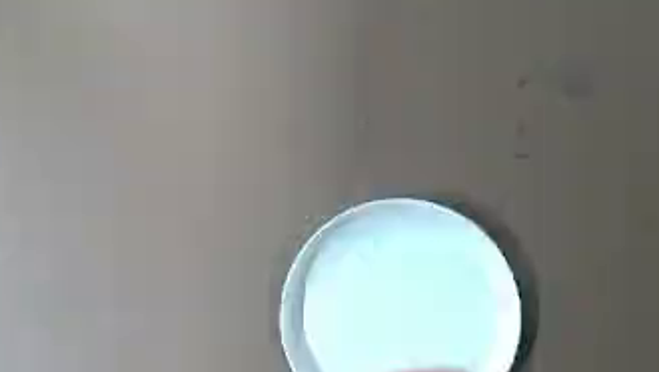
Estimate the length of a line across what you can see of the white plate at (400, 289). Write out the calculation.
Real span ≈ 18.4 cm
Opposite edges: (280, 318), (520, 318)
Span in the image = 520 - 280 = 240 px
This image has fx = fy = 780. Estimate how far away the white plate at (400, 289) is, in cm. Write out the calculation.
Distance = focal length · real span / span in the image = 780 · 18.4 / 240 = 59.8 cm
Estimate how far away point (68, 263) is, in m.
0.64
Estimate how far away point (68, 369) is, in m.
0.64
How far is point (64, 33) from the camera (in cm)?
63.0
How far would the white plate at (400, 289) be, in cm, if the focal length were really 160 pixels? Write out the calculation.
Distance = focal length · real span / span in the image = 160 · 18.4 / 240 = 12.3 cm
